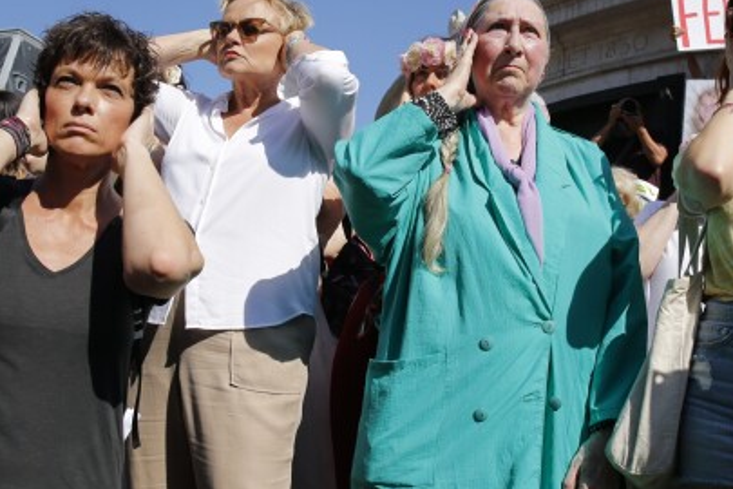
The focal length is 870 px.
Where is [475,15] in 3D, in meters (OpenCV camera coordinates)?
(0.35, -0.74, 2.77)

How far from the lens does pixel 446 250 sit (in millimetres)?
2365

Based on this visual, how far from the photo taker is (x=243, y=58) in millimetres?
3151

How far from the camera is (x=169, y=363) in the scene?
9.09 feet

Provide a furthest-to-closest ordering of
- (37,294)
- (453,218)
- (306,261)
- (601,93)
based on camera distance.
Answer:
(601,93) > (306,261) > (453,218) > (37,294)

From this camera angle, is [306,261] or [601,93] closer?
[306,261]

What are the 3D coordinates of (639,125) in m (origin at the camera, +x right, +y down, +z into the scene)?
(2.27, -0.98, 7.09)

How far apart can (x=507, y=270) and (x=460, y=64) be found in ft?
2.23

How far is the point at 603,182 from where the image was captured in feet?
8.72

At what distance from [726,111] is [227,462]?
5.60 feet

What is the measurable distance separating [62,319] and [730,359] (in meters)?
1.54

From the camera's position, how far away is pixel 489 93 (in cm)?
265

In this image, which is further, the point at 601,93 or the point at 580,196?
the point at 601,93

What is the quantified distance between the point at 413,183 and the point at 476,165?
198 millimetres

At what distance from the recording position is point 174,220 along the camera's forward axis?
6.71 feet

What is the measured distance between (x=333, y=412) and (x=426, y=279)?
0.88 metres

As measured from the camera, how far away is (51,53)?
220 centimetres

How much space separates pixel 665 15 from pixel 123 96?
718cm

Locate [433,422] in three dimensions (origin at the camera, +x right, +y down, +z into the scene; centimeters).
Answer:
(17, 45, 220)

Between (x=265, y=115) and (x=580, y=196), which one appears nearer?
(x=580, y=196)

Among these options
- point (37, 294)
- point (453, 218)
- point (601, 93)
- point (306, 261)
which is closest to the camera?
point (37, 294)

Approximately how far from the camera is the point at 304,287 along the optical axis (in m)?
2.85

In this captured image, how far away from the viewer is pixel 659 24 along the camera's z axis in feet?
27.1
